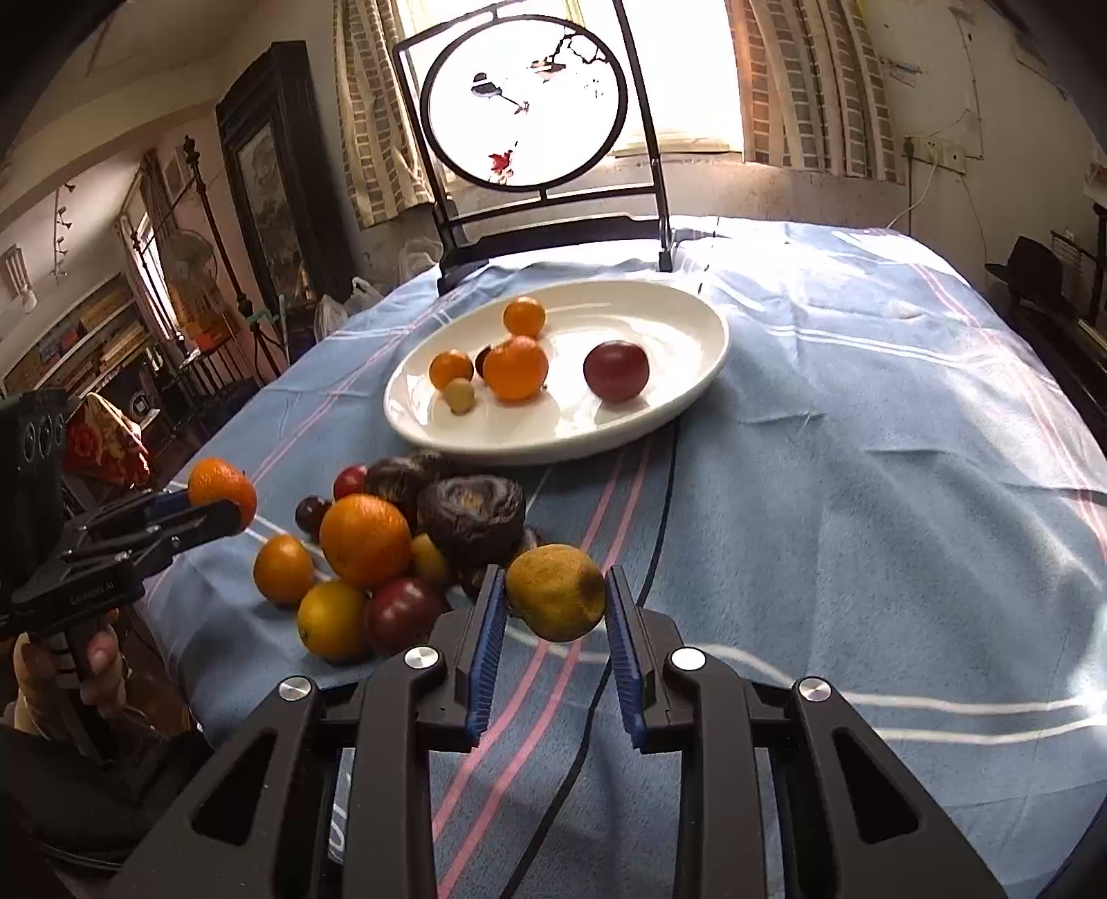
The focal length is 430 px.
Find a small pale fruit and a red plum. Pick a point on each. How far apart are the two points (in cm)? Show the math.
Small pale fruit: at (459, 396), depth ~ 29.5 cm
Red plum: at (616, 372), depth ~ 24.9 cm
Offset in the image plane ~ 10.6 cm
Depth offset = 29.5 - 24.9 = 4.6 cm
Total distance = sqrt(offset in the image plane**2 + depth offset**2) = sqrt(10.6**2 + 4.6**2) = 11.6 cm
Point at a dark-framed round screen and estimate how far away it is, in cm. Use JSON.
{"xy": [524, 104], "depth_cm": 43.4}
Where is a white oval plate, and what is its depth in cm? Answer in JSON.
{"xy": [623, 429], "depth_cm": 20.7}
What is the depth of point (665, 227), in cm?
48.9
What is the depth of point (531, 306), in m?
0.36
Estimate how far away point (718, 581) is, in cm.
16.2
